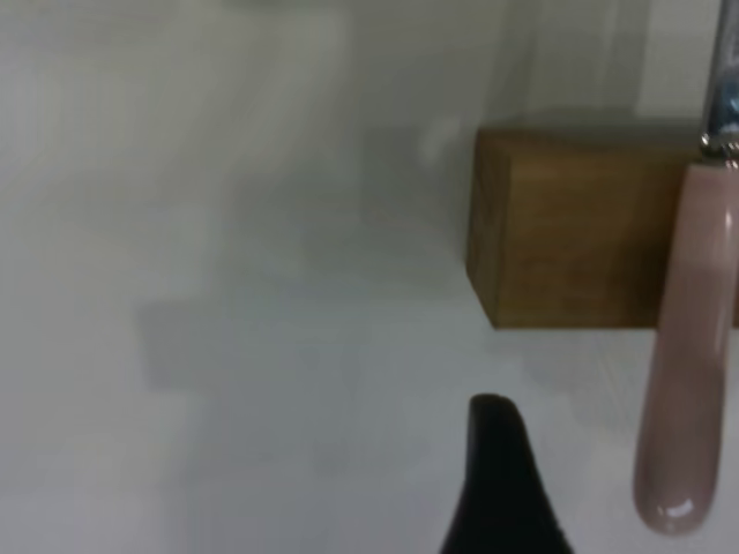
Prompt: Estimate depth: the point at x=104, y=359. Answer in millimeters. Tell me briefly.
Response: I'd estimate 165 mm.

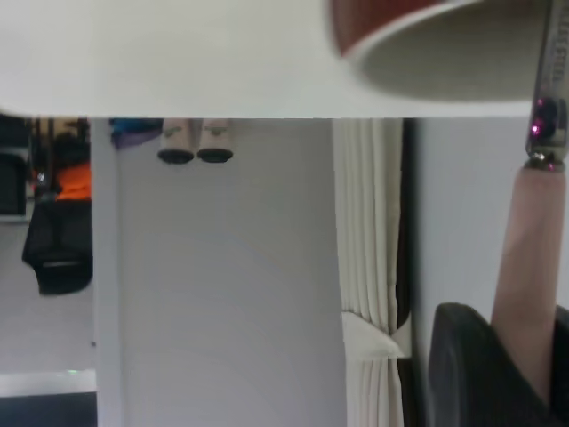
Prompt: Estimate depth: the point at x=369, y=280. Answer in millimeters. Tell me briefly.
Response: I'd estimate 1134 mm.

